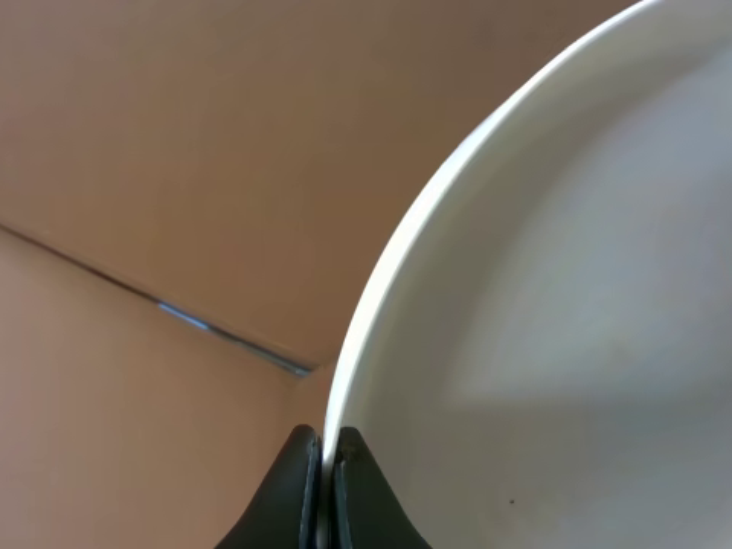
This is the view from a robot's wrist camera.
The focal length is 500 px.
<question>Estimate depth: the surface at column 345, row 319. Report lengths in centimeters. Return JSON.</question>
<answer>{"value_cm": 84.2}</answer>
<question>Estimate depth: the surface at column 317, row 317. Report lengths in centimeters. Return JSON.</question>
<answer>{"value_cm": 84.9}</answer>
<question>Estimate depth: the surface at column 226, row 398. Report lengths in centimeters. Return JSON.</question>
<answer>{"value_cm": 91.1}</answer>
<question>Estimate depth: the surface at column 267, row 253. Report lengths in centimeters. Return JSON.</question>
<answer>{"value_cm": 73.8}</answer>
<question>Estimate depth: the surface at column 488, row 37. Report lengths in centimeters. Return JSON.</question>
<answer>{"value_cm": 47.1}</answer>
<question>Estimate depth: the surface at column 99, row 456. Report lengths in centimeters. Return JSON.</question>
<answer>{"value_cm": 75.0}</answer>
